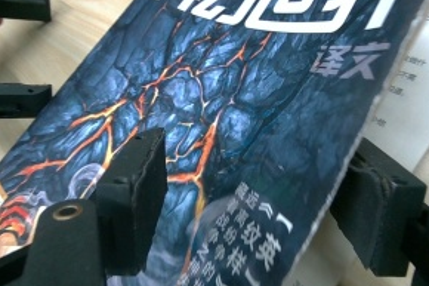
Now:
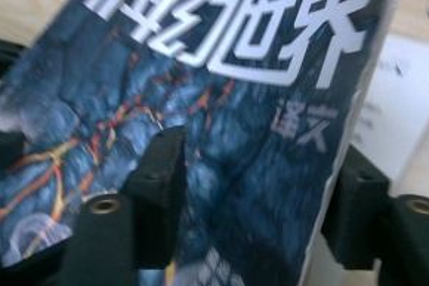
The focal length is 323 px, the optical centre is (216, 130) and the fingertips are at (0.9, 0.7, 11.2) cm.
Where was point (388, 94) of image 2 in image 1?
out of view
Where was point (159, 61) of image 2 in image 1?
[200, 25]
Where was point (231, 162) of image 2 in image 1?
[265, 105]
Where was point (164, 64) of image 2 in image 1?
[205, 27]
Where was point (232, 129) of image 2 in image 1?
[268, 76]
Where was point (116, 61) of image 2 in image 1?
[162, 30]
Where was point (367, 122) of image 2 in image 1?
[410, 74]
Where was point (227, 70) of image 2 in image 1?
[265, 25]
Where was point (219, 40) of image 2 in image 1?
[258, 0]
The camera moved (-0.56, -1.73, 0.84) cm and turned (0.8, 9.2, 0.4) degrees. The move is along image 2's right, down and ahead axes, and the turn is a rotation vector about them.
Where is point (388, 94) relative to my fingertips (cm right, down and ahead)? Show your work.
In image 1: out of view, so can't triangulate
Depth by eye ≈ 13.6 cm
Right of the camera = (x - centre x) · depth / focal length = (388 - 216) · 13.6 / 323 = 7.2 cm
Down from the camera = (y - centre y) · depth / focal length = (94 - 130) · 13.6 / 323 = -1.5 cm
From the fingertips = (right, down, depth) - fingertips = (7.2, -1.5, 13.6) - (0.9, 0.7, 11.2) = (6.3, -2.2, 2.4) cm
Between the fingers? no
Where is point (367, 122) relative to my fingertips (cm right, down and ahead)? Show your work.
In image 1: (410, 74)
Lens distortion: small
Corrected for the turn = (410, 74) rotated by (-0.8, -9.2, -0.4) degrees = (344, 82)
Disparity in y = 82 - 122 = -40 px
Pixels from centre = 82 - 130 = -48 px
Depth = (focal length · move down - pixels from centre · move ahead) / disparity = (323 · (-1.73) - (-48) · 0.84) / (-40) = (-558.79 - (-40.32)) / (-40) = -518.47 / (-40) = 13.0 cm
Right of the camera = (x - centre x) · depth / focal length = (367 - 216) · 13.0 / 323 = 6.1 cm
Down from the camera = (y - centre y) · depth / focal length = (122 - 130) · 13.0 / 323 = -0.3 cm
From the fingertips = (right, down, depth) - fingertips = (6.1, -0.3, 13.0) - (0.9, 0.7, 11.2) = (5.2, -1.0, 1.8) cm
Between the fingers? no
